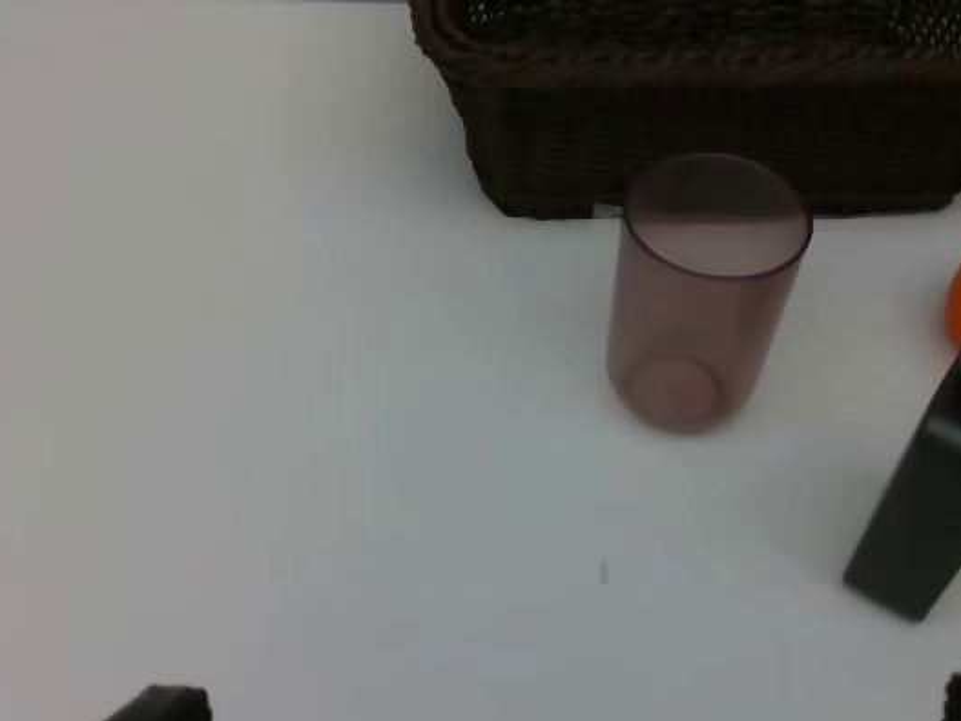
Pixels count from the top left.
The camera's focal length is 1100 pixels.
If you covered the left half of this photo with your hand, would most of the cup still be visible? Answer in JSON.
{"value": "yes"}
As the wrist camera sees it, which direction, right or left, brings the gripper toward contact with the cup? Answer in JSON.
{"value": "right"}
